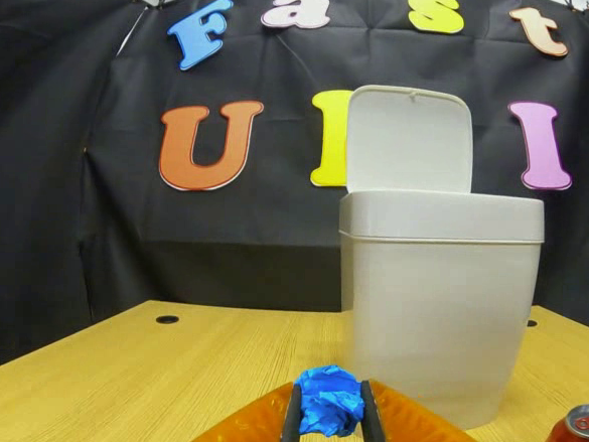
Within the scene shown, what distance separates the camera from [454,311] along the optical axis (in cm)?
23.7

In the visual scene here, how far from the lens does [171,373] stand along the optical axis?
0.404 metres

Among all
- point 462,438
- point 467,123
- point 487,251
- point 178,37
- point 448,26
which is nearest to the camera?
point 462,438

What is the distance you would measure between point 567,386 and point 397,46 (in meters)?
0.993

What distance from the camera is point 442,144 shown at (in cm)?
40.7

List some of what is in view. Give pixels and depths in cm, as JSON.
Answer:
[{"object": "tall white plastic bin", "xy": [438, 305], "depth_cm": 23.8}, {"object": "light wooden tabletop", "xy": [96, 376], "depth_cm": 35.8}]

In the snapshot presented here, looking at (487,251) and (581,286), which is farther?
(581,286)

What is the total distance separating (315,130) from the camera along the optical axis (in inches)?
31.13

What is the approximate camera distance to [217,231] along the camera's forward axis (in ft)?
2.605

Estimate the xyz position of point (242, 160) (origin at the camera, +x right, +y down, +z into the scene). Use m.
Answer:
(-0.137, -0.178, 0.812)

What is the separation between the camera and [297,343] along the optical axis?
534 millimetres

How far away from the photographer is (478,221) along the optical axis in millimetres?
229

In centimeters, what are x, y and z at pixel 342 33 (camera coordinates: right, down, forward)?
(12.0, -64.1, 80.4)

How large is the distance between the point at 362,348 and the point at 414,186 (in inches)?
10.54

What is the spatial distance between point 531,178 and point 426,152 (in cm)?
49.5

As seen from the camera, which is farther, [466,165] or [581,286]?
[581,286]

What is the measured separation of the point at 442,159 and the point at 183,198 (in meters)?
0.641

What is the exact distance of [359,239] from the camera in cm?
25.3
